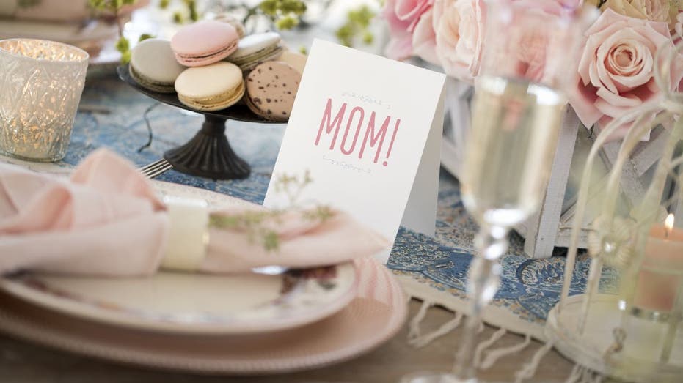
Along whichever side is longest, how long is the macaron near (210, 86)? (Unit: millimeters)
55 millimeters.

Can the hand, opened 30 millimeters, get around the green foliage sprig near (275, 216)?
No.

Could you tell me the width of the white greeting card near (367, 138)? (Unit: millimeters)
138 millimeters.

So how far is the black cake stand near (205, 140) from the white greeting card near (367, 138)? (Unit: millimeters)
211 millimeters.

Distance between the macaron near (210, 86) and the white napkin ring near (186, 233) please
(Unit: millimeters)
299 millimeters.

